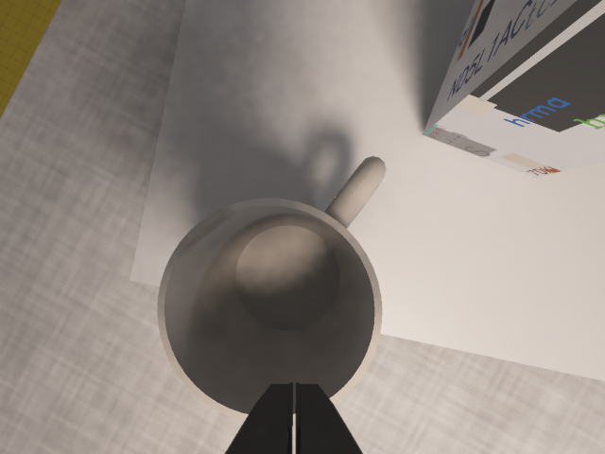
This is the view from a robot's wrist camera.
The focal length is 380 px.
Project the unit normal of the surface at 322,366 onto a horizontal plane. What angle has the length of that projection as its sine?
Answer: 88°
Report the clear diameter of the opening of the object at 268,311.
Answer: 6.6 cm
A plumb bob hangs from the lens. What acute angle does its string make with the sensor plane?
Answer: 88°
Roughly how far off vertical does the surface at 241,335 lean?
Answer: 7°
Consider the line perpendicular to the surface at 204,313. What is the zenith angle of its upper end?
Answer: 87°
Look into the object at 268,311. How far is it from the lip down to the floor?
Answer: 7.7 cm
